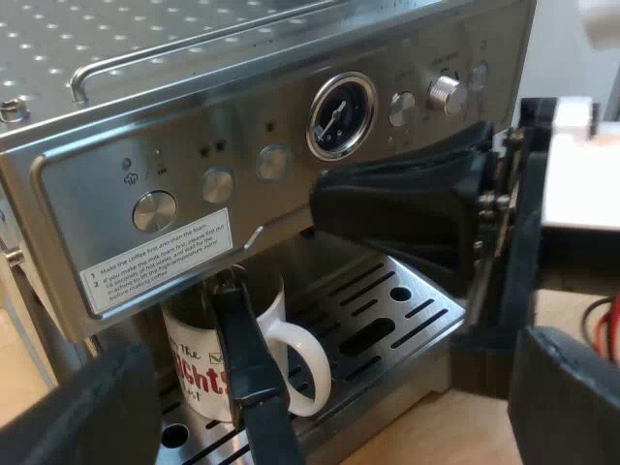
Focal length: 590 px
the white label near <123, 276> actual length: 6.8 centimetres
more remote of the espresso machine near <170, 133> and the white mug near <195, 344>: The white mug
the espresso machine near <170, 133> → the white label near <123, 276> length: 6.5 centimetres
